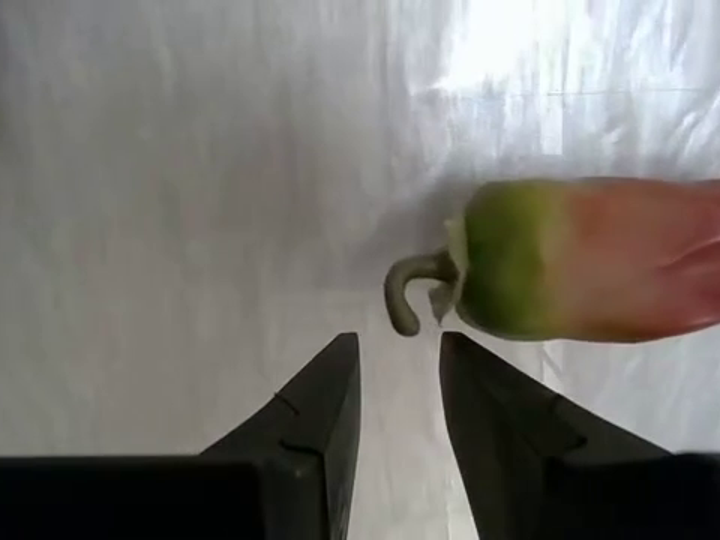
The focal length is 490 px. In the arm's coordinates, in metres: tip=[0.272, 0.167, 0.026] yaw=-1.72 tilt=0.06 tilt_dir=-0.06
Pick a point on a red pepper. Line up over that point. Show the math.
Red pepper: at (648, 257)
Spot straight below the gripper: (392, 321)
Error right in the picture ~ 0.050 m
Error up in the picture ~ 0.024 m
Picture right, in the arm's axes = (cos(yaw), sin(yaw)) = (cos(-1.72), sin(-1.72)) = (-0.149, -0.989)
Picture up, in the arm's axes = (-sin(yaw), cos(yaw)) = (0.989, -0.149)
Move = error right * picture right + error up * picture up = 0.050 * (-0.149, -0.989) + 0.024 * (0.989, -0.149) = (0.016, -0.053) m
Target = tip + move = (0.272, 0.167) + (0.016, -0.053) = (0.288, 0.114) m
Distance to move = sqrt(0.016**2 + (-0.053)**2) = 0.055 m
Already lined up (within 0.02 m)? 0.055 >= 0.02, so no
